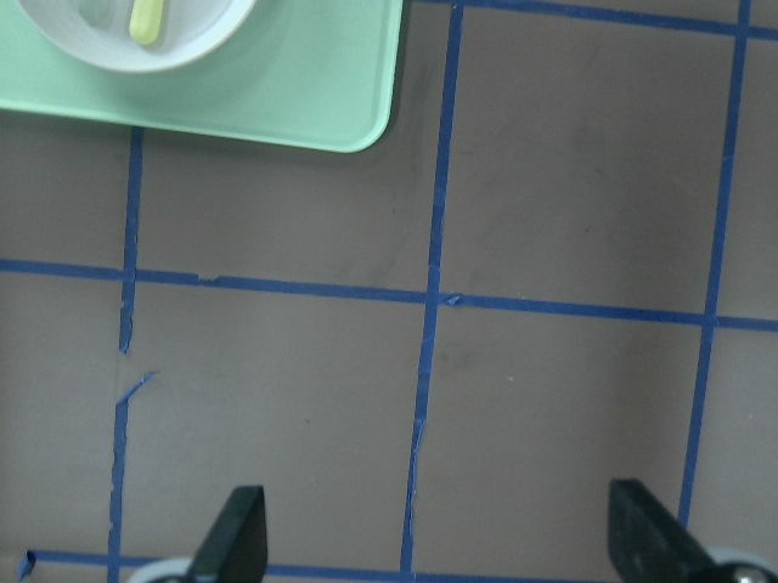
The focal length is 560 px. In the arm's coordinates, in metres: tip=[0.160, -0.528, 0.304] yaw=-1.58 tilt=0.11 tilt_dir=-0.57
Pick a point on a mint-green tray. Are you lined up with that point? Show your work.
Mint-green tray: at (304, 78)
Spot straight below the gripper: (389, 359)
Error right in the image ~ -0.061 m
Error up in the image ~ 0.224 m
Image right, in the arm's axes = (cos(yaw), sin(yaw)) = (cos(-1.58), sin(-1.58)) = (-0.009, -1.000)
Image up, in the arm's axes = (-sin(yaw), cos(yaw)) = (1.000, -0.009)
Move = error right * image right + error up * image up = -0.061 * (-0.009, -1.000) + 0.224 * (1.000, -0.009) = (0.225, 0.059) m
New position = tip + move = (0.160, -0.528) + (0.225, 0.059) = (0.385, -0.469) m
Length of the move = sqrt(0.225**2 + 0.059**2) = 0.233 m
Lined up (within 0.02 m)? 0.233 >= 0.02, so no
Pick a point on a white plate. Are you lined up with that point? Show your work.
White plate: at (196, 24)
Spot straight below the gripper: (389, 359)
Error right in the image ~ -0.142 m
Error up in the image ~ 0.266 m
Image right, in the arm's axes = (cos(yaw), sin(yaw)) = (cos(-1.58), sin(-1.58)) = (-0.009, -1.000)
Image up, in the arm's axes = (-sin(yaw), cos(yaw)) = (1.000, -0.009)
Move = error right * image right + error up * image up = -0.142 * (-0.009, -1.000) + 0.266 * (1.000, -0.009) = (0.267, 0.140) m
New position = tip + move = (0.160, -0.528) + (0.267, 0.140) = (0.427, -0.388) m
Length of the move = sqrt(0.267**2 + 0.140**2) = 0.301 m
Lined up (within 0.02 m)? 0.301 >= 0.02, so no
